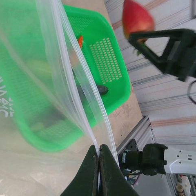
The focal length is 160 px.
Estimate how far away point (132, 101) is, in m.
0.716
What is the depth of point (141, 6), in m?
0.248
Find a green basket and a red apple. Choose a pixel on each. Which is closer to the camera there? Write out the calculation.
Green basket: at (110, 53), depth ≈ 50.5 cm
Red apple: at (136, 19), depth ≈ 24.1 cm
Depths: 24.1 < 50.5
Closer: red apple
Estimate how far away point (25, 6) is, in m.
0.326
